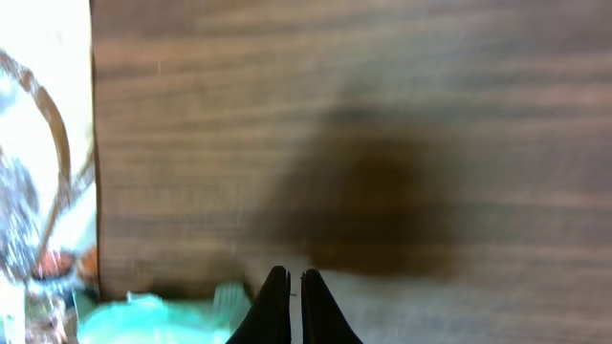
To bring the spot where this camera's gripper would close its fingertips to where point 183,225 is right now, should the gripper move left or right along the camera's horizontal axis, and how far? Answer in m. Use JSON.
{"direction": "left", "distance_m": 0.049}

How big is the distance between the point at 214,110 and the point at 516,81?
0.333 ft

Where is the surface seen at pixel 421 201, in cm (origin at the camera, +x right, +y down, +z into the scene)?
(3.9, 1.0, 10.3)

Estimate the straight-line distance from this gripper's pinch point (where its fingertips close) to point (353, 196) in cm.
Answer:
3.4

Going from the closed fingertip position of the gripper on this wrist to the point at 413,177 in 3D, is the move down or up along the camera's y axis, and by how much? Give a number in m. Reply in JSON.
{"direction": "up", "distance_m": 0.033}

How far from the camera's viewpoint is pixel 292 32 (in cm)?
10.8

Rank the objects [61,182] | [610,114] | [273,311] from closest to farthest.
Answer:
[273,311], [610,114], [61,182]

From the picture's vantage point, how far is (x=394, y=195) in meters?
0.105

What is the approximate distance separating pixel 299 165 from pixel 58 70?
0.108 meters

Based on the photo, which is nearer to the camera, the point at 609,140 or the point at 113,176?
the point at 609,140

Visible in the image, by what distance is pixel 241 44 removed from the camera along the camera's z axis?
11.3cm

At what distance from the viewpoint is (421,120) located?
10.1 cm

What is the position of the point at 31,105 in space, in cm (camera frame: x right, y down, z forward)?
(-10.9, -2.6, 12.3)

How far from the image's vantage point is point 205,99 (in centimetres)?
11.8

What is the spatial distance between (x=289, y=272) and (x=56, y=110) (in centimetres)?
11.4

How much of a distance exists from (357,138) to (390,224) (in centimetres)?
3.2

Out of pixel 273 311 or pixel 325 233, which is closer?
pixel 273 311

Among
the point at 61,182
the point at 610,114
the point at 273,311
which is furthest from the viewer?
the point at 61,182

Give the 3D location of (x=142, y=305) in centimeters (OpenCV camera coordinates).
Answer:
(-6.8, 5.7, 13.0)

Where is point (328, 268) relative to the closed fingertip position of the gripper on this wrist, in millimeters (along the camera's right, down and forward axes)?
(9, 1, 18)

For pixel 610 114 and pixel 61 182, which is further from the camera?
pixel 61 182

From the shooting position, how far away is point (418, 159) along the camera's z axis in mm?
102

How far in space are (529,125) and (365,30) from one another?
59mm

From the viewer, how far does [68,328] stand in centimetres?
13.2

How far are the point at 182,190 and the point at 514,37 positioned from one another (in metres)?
0.126

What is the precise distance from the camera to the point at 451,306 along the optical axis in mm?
104

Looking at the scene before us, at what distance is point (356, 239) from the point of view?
109 millimetres
